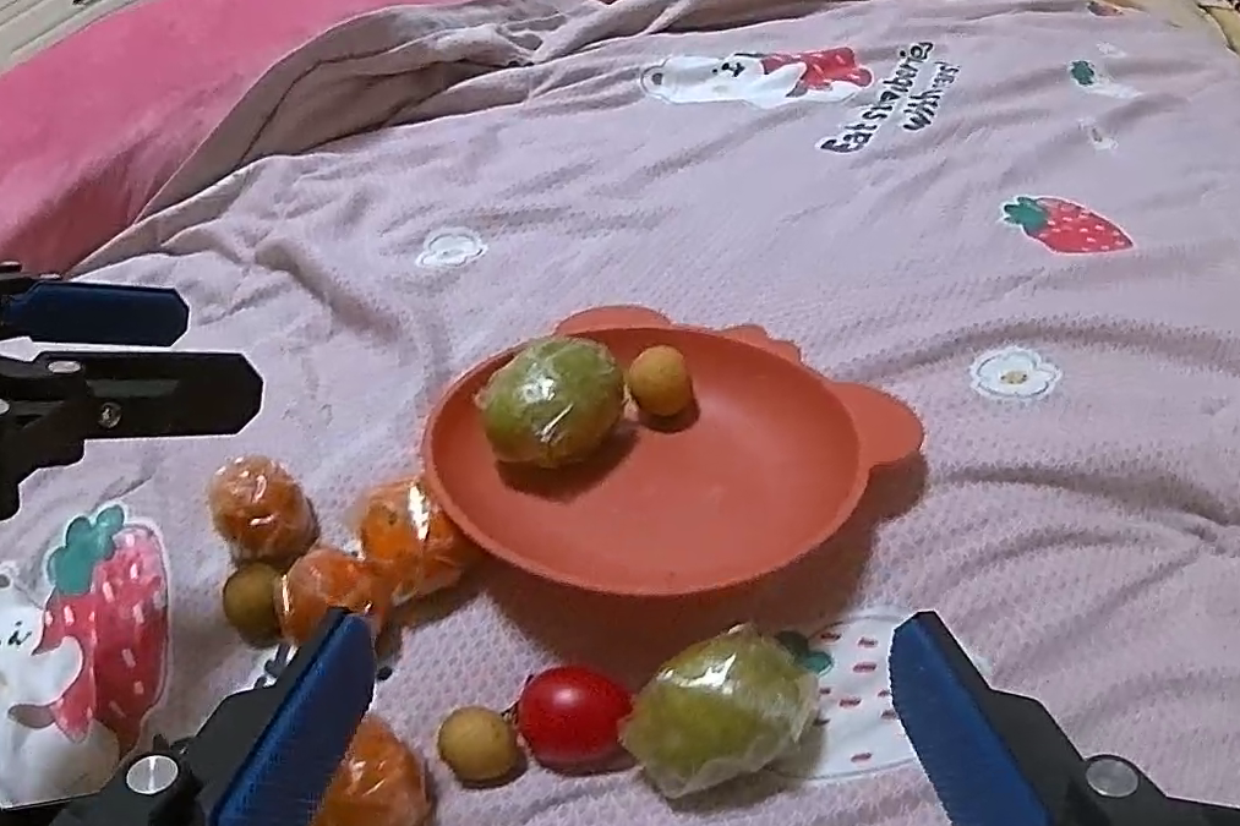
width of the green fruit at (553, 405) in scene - 2 inches
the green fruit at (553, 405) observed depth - 10 inches
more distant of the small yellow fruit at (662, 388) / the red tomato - the small yellow fruit
